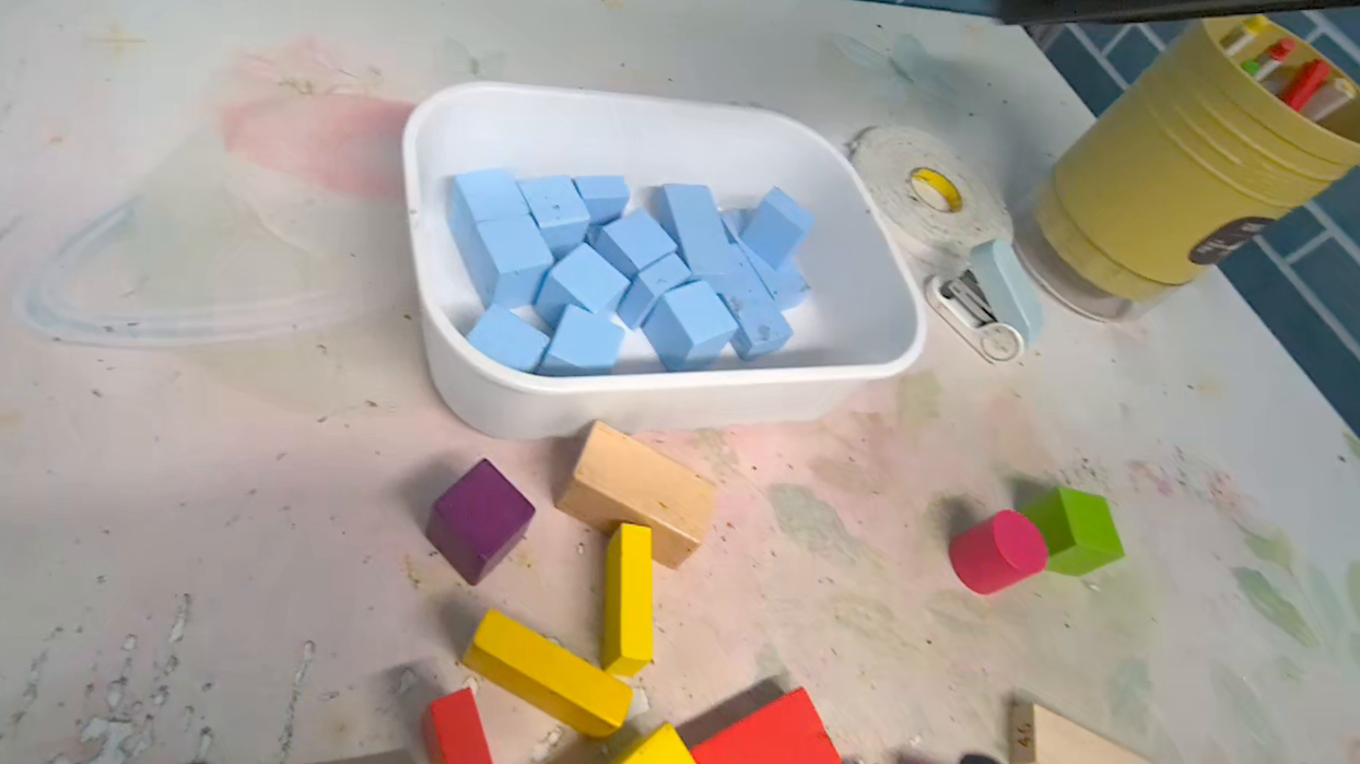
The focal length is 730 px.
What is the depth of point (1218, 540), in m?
0.429
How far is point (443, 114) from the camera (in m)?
0.340
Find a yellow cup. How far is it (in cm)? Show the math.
Location: (1192, 172)
Endpoints: (1133, 83), (1244, 242)
Apparent size = √((1244 - 1133)² + (242 - 83)²) = 194 px
Actual size ≈ 10.9 cm
Distance = focal length × actual size / apparent size = 730 × 10.9 / 194 = 41.0 cm
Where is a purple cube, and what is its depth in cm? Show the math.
Location: (481, 518)
Endpoints: (443, 556), (514, 485)
Apparent size = √((514 - 443)² + (556 - 485)²) = 100 px
Actual size ≈ 3.6 cm
Distance = focal length × actual size / apparent size = 730 × 3.6 / 100 = 26.3 cm
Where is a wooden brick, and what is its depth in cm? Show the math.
Location: (639, 492)
Endpoints: (574, 461), (709, 533)
Apparent size = √((709 - 574)² + (533 - 461)²) = 153 px
Actual size ≈ 6.2 cm
Distance = focal length × actual size / apparent size = 730 × 6.2 / 153 = 29.6 cm
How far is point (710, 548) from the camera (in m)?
0.329
